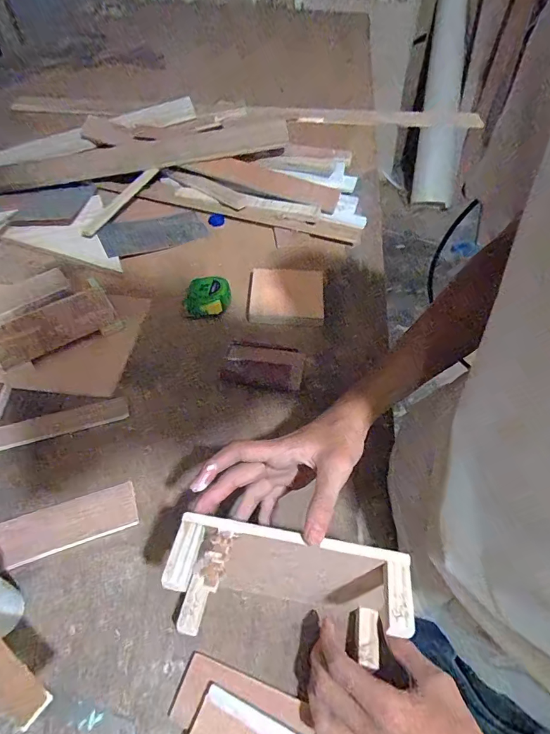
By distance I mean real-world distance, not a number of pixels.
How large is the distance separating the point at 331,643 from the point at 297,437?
174mm

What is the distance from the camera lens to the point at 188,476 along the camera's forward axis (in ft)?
1.555

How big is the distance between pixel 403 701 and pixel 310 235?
68.4cm

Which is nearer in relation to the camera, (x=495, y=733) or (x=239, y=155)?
(x=495, y=733)

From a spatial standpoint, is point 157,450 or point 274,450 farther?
point 157,450

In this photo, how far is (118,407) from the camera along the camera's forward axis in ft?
1.721

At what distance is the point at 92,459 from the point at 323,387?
0.307m

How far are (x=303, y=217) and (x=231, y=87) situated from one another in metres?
0.812

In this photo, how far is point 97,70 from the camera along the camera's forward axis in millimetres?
1107

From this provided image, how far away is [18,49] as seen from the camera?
97.3 centimetres

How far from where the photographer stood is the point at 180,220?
804mm

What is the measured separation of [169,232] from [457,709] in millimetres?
788

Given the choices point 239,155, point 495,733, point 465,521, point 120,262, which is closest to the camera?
point 465,521

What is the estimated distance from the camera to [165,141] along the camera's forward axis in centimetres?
84.6

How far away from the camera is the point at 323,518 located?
0.322 metres

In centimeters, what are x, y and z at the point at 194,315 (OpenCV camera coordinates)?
(-12.5, -7.9, 62.2)

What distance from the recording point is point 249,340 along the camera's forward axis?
0.586 meters

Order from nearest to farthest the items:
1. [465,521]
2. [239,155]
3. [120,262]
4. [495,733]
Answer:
[465,521], [495,733], [120,262], [239,155]

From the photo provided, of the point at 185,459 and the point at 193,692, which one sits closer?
the point at 193,692

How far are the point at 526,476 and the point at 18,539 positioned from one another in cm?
48.0

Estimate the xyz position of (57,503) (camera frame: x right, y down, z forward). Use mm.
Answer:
(-245, 154, 455)

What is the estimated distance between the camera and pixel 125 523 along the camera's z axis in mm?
441

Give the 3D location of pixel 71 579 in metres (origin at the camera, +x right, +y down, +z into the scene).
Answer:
(-0.207, 0.216, 0.409)
